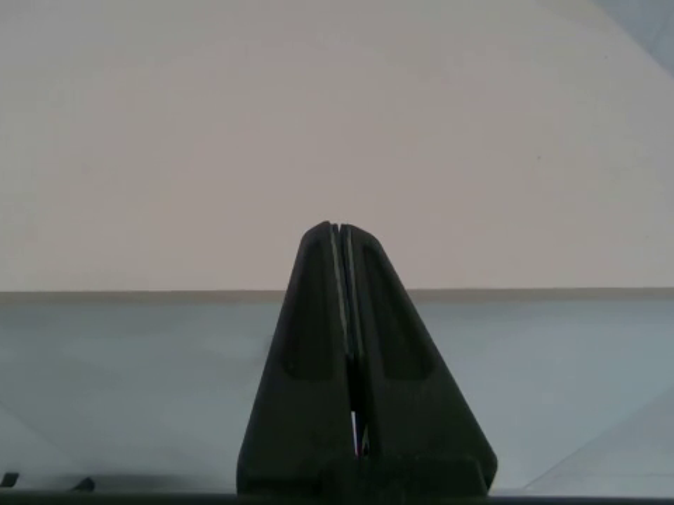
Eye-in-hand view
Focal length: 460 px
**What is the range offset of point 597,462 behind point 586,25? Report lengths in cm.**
12.5 cm

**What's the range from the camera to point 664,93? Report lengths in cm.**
58.8 cm

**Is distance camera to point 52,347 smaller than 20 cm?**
no

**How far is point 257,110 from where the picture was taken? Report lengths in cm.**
52.2 cm

